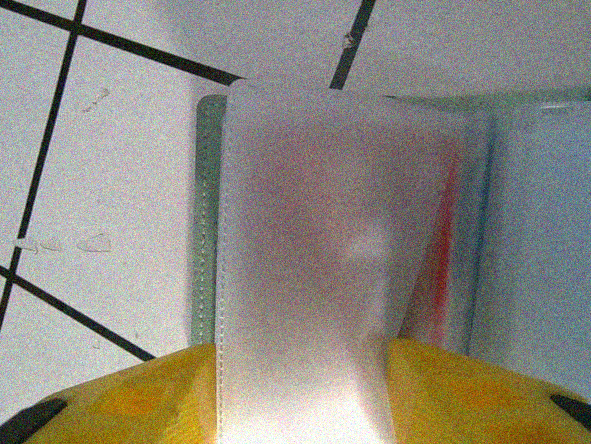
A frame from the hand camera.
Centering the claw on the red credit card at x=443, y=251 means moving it 3.6 cm right and 2.4 cm up.
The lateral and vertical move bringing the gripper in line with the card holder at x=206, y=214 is 3.1 cm left and 2.2 cm up.
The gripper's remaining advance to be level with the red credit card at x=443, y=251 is 1.4 cm.
